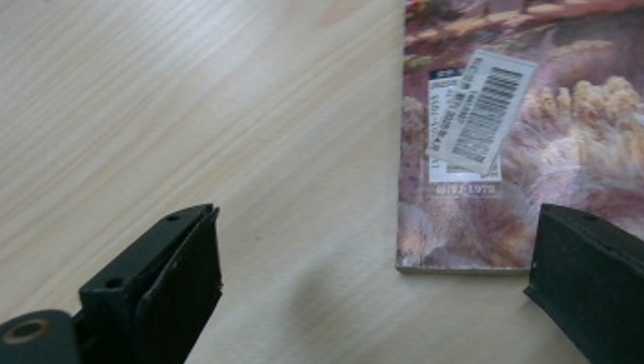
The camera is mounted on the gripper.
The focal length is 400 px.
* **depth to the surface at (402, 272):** 114 mm
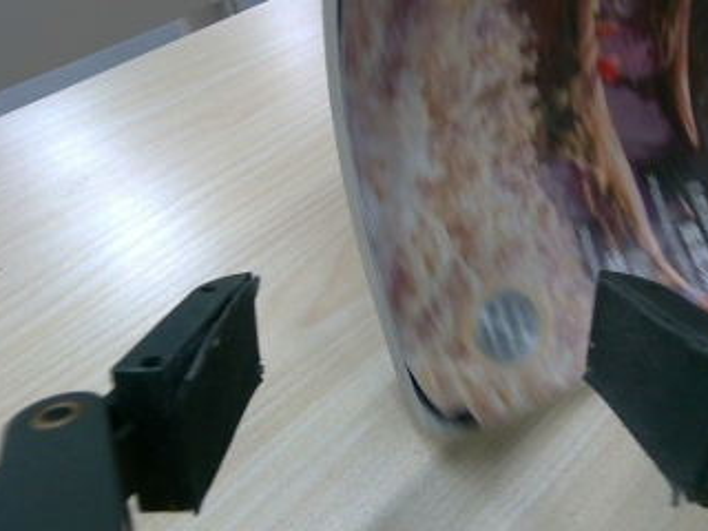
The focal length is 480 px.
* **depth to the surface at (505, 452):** 147 mm
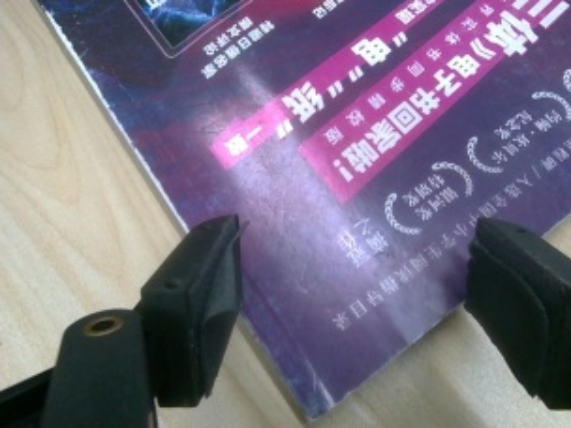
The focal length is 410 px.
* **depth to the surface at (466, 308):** 101 mm
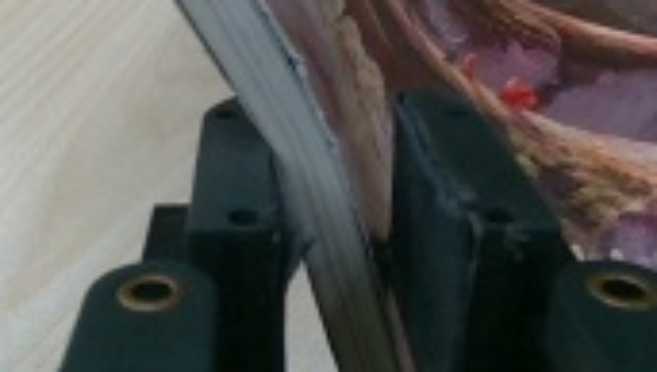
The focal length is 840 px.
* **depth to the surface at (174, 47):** 241 mm
